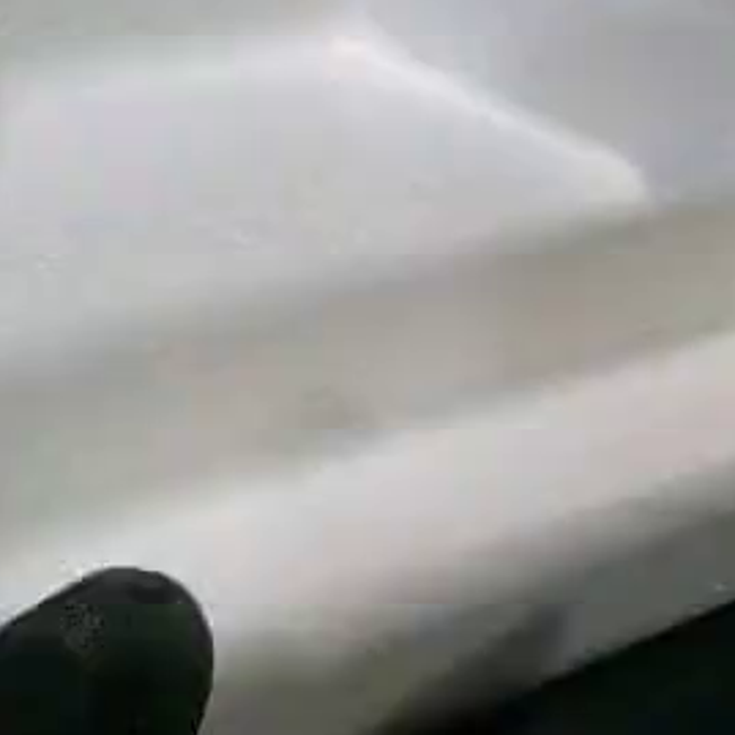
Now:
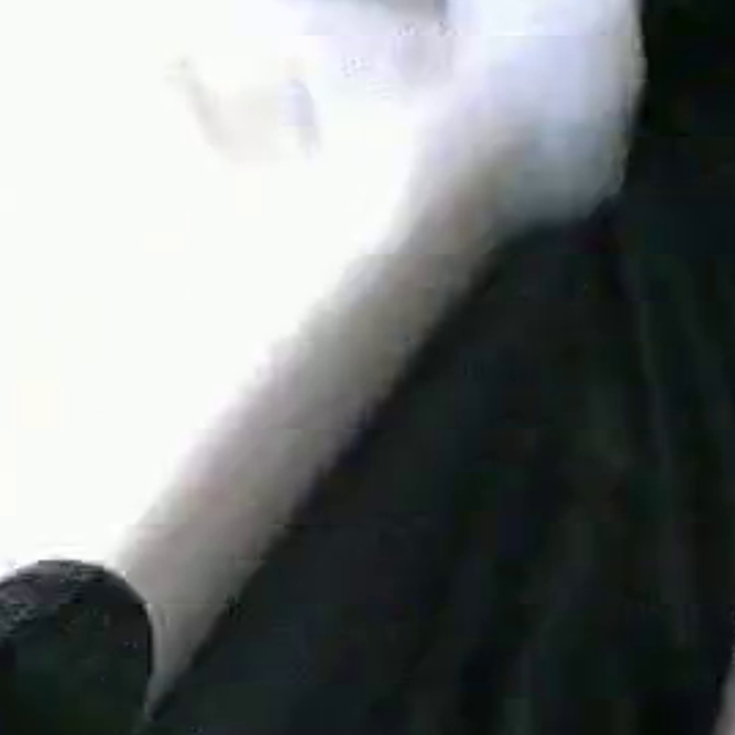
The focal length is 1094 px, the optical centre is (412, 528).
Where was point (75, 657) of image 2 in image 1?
on the gripper
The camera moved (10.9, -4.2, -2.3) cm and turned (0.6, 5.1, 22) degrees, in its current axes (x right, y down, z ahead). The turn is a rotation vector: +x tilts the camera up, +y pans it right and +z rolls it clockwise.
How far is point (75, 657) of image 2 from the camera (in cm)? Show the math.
In image 1: it moves with the camera, so can't triangulate
Estimated depth ≈ 8.8 cm
